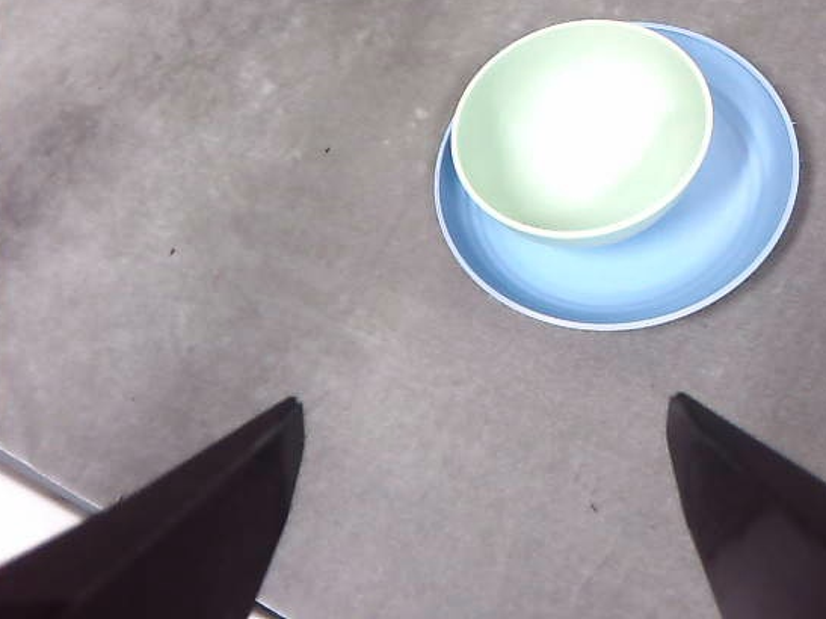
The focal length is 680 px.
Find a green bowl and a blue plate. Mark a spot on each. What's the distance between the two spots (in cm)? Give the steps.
Green bowl: at (582, 127), depth: about 42.3 cm
Blue plate: at (737, 234), depth: about 36.8 cm
Offset across the image: about 10.2 cm
Depth offset = 42.3 - 36.8 = 5.5 cm
Total distance = sqrt(offset across the image^2 + depth offset^2) = sqrt(10.2^2 + 5.5^2) = 11.6 cm
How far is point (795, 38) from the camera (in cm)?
42.4
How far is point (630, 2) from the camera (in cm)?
46.5
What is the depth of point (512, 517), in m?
0.337
